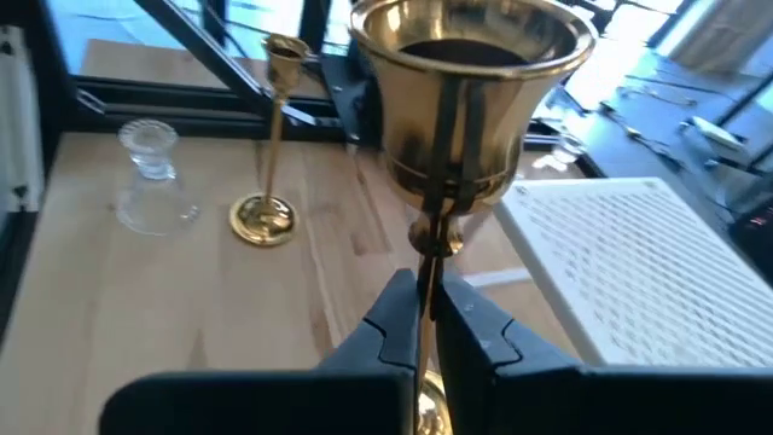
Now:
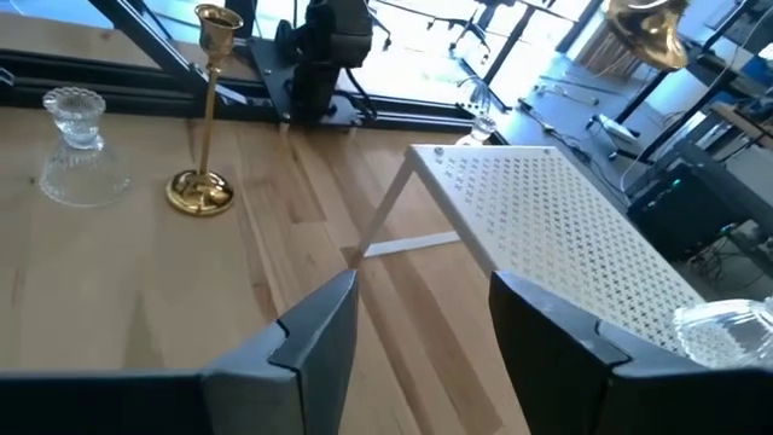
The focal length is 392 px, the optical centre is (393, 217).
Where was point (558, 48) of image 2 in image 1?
[648, 44]
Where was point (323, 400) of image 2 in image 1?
on the gripper
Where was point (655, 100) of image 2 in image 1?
[766, 101]
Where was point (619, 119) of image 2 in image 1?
[719, 121]
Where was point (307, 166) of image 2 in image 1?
[373, 189]
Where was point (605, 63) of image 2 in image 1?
[704, 58]
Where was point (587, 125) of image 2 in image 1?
[679, 128]
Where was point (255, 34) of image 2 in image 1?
[326, 49]
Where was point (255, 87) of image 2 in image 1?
[324, 106]
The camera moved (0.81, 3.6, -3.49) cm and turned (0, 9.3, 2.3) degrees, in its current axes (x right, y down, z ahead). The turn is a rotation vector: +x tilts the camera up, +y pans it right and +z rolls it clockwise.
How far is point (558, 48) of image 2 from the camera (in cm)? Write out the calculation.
In image 1: (648, 44)
Lens distortion: small
With the camera's turn undone = (648, 44) rotated by (0, -9.3, -2.3) degrees = (559, 50)
Shift in y = 50 - 48 = 2 px, too small to triangulate
Estimated depth ~ 489.0 cm
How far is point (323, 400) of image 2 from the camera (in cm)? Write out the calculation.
In image 1: it moves with the camera, so can't triangulate
Estimated depth ~ 7.1 cm
